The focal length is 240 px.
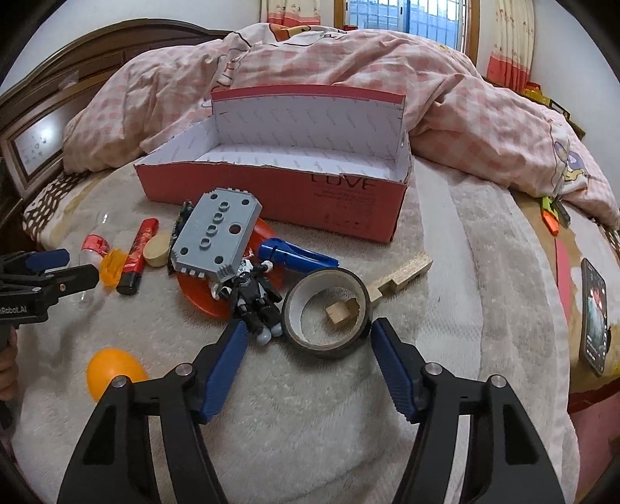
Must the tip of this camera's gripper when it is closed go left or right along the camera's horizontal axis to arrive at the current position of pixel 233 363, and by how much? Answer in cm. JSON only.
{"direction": "left", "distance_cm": 3.4}

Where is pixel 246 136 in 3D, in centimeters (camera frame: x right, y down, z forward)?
(-9.6, -18.7, 31.4)

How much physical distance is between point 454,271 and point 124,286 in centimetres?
25.1

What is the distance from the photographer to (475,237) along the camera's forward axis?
0.575ft

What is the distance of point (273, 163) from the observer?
0.265 m

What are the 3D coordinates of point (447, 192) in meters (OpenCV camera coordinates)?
(0.159, -0.079, 0.235)

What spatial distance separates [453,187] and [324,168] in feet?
0.525

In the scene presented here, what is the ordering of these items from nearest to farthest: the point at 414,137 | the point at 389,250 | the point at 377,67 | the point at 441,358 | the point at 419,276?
1. the point at 441,358
2. the point at 419,276
3. the point at 389,250
4. the point at 377,67
5. the point at 414,137

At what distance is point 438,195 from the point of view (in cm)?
22.7

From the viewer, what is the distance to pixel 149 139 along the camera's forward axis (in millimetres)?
318

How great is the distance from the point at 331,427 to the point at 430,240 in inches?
6.09

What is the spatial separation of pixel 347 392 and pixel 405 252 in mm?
109

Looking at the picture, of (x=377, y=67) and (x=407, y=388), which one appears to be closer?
(x=407, y=388)

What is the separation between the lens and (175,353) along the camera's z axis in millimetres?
120

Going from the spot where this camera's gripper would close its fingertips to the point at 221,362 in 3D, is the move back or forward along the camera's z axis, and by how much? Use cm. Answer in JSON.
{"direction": "back", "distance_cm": 4.9}

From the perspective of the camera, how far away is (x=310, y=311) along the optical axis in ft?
0.459

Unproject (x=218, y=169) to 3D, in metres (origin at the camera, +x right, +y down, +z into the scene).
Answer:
(-0.073, -0.073, 0.170)

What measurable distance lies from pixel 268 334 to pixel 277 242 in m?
0.056

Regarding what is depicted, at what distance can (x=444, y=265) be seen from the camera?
0.523 ft

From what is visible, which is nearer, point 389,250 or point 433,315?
point 433,315

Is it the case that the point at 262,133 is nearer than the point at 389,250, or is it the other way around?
the point at 389,250

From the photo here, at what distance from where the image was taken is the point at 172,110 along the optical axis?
296 mm

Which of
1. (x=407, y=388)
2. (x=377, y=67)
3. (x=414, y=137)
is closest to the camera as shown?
(x=407, y=388)

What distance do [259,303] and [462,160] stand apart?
311 millimetres

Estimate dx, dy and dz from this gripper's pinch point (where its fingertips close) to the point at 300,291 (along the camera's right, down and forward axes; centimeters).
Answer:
(-0.6, -1.9, 0.2)

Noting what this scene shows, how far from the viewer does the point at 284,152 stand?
29.1cm

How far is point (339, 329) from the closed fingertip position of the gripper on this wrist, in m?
0.016
